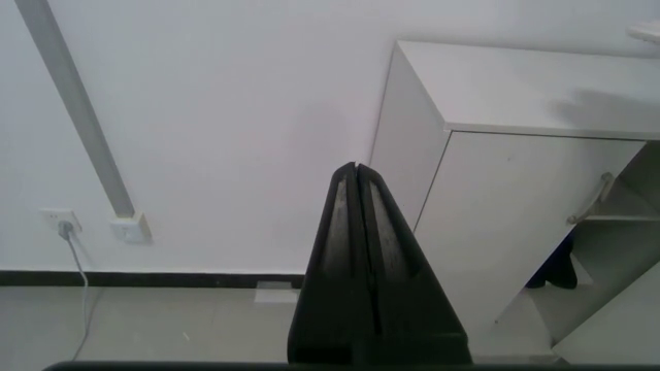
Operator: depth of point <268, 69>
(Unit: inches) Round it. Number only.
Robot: 23
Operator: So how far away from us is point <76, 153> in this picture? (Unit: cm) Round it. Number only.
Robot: 69
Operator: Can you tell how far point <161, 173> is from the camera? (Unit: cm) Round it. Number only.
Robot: 74
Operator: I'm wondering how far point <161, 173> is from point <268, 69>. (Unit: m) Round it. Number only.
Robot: 0.35
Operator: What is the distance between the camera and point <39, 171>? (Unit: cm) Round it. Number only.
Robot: 73
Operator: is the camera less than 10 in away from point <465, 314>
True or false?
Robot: False
